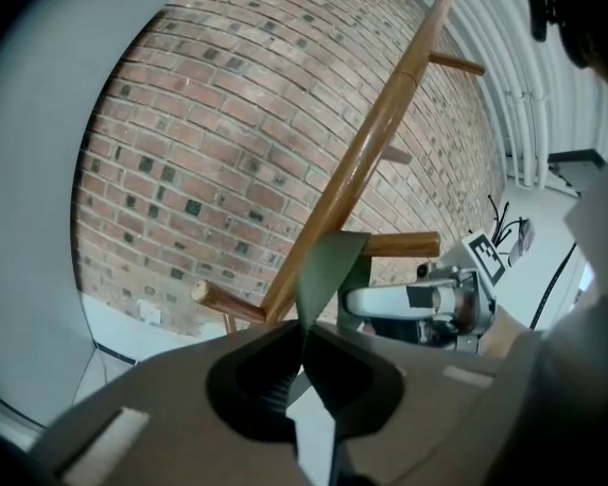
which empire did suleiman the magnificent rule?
the ottoman empire
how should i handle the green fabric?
pinch it firmly and pull gently
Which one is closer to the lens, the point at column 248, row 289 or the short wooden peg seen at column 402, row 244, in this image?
Out of the point at column 248, row 289 and the short wooden peg seen at column 402, row 244, closest to the camera is the short wooden peg seen at column 402, row 244.
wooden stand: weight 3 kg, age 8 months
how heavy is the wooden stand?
3 kg
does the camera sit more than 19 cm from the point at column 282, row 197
yes
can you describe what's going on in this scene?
a dark gripper is in the foreground near a strip of green fabric hanging by a wooden stand with pegs. another robotic gripper with a black-and-white marker is on the right. a brick wall fills much of the background.
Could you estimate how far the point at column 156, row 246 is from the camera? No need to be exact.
Looking through the camera, the point at column 156, row 246 is about 39 cm away.
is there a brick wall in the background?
yes, there's a brick wall behind everything.
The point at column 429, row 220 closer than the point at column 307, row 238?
no
